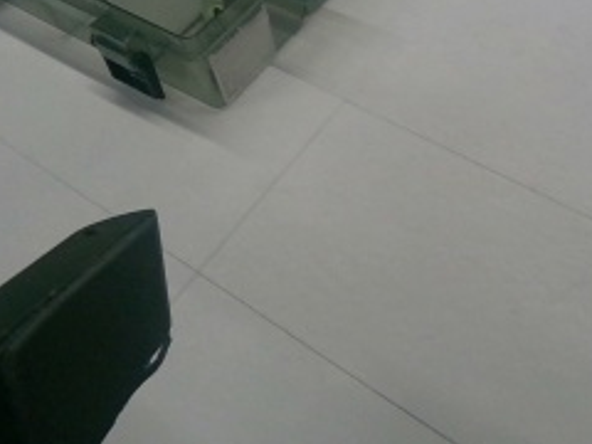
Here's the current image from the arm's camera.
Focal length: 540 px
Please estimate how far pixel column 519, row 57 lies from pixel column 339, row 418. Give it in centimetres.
16.5 cm
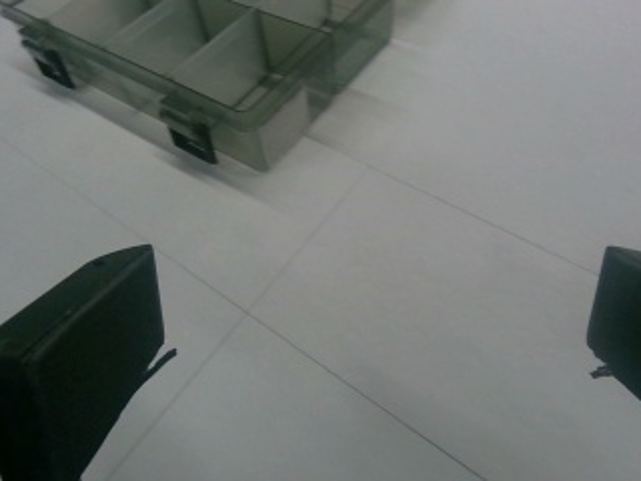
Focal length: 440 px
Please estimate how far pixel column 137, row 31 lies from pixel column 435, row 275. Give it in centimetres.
19.3 cm
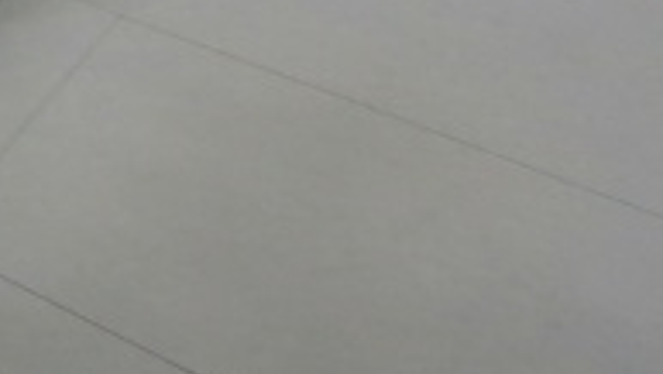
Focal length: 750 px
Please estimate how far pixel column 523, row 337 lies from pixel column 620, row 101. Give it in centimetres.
8.4 cm
